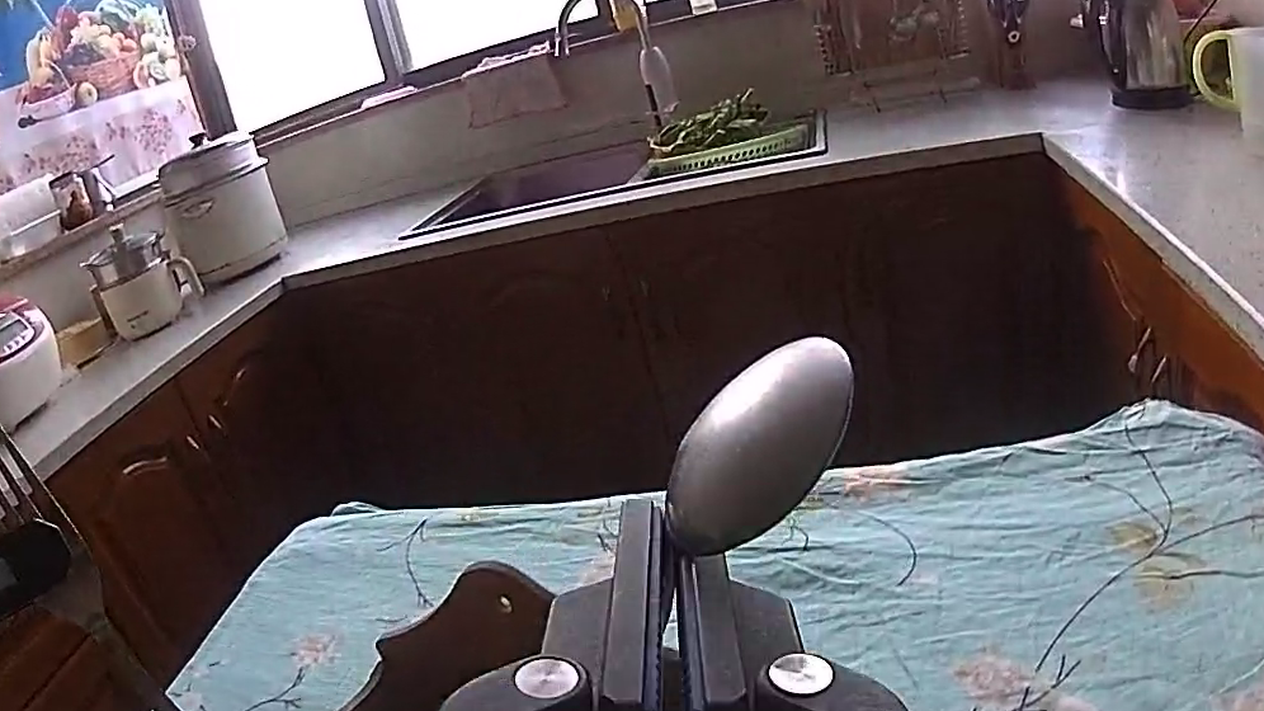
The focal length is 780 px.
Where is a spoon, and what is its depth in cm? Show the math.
Pixel: (757, 448)
Endpoints: (675, 544), (842, 349)
Size in pixels = √((842 - 675)² + (544 - 349)²) = 257 px
True size ≈ 3.7 cm
Distance from the camera = focal length · true size / size in pixels = 780 · 3.7 / 257 = 11.2 cm
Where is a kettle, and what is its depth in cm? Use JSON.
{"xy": [1131, 13], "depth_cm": 103.6}
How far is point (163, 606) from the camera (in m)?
1.030
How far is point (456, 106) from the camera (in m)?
1.812
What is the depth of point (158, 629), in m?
1.010
